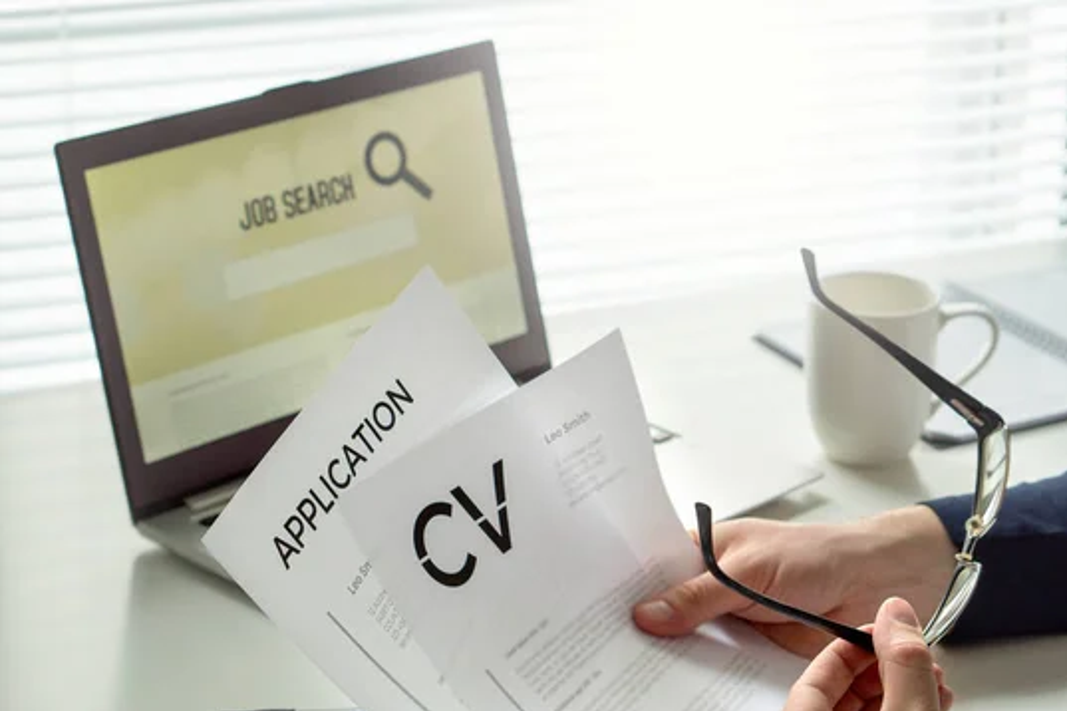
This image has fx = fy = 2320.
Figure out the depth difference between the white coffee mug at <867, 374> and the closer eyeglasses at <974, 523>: About 20 cm
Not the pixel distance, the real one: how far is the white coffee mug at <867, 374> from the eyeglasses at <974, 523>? About 21 cm
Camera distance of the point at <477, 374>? About 114 cm
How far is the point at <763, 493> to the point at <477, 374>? About 27 cm
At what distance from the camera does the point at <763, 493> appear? About 135 cm
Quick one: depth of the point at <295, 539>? About 106 cm
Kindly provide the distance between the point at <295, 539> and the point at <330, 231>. About 37 cm
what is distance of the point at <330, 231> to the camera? About 139 cm
